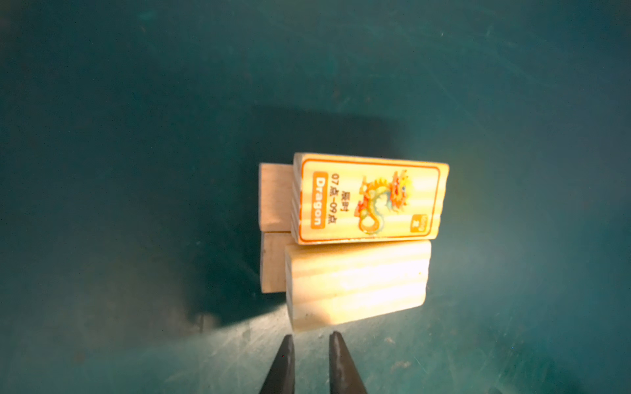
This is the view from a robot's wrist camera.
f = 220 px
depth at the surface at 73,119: 3.0 in
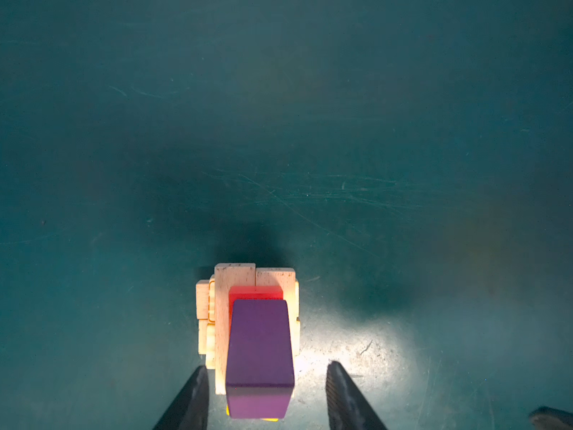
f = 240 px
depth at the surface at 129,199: 6.8 in
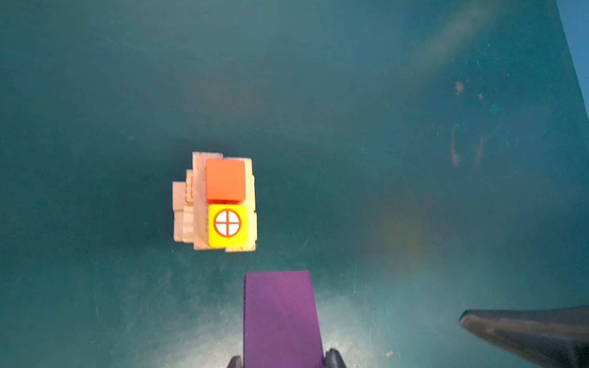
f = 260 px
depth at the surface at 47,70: 8.9 in
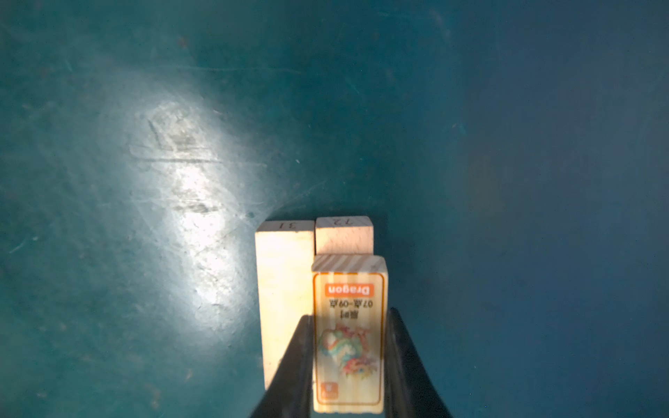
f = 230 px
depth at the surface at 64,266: 4.6 in
